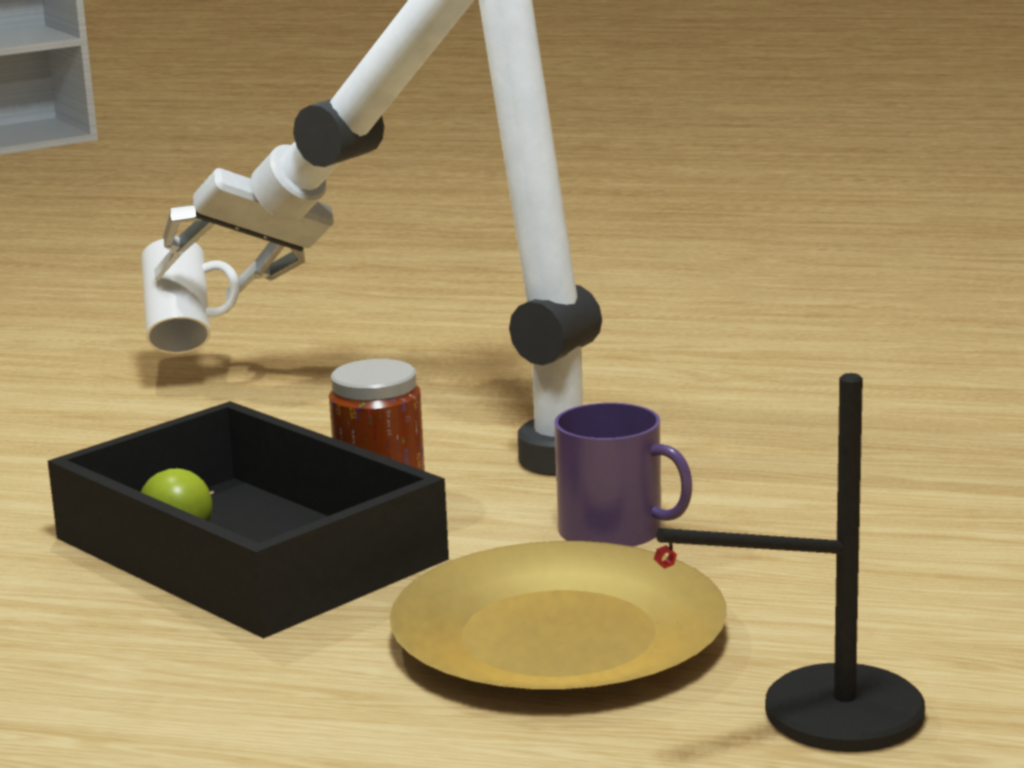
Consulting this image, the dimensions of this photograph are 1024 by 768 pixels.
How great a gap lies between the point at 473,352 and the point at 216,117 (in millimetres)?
1445

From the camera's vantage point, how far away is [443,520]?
1702 mm

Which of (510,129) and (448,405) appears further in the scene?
(448,405)

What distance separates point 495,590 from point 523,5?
0.527 metres

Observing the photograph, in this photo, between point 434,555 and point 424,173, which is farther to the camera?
point 424,173

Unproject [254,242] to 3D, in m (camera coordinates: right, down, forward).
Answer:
(-0.350, -0.192, 2.728)

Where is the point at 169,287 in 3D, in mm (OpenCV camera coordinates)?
(-361, -102, 2116)

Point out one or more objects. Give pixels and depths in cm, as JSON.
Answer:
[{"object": "plate", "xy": [557, 615], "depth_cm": 159.8}]

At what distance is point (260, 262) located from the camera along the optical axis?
83.49 inches

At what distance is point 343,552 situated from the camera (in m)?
1.628

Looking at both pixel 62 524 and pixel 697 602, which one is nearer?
pixel 697 602

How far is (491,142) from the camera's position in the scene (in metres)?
3.263

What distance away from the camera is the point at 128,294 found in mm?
2514

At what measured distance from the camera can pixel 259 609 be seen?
1580mm

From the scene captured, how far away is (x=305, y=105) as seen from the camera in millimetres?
3610

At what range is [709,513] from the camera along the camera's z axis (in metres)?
1.791

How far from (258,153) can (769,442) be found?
1521mm

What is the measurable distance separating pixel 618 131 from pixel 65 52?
0.952 m
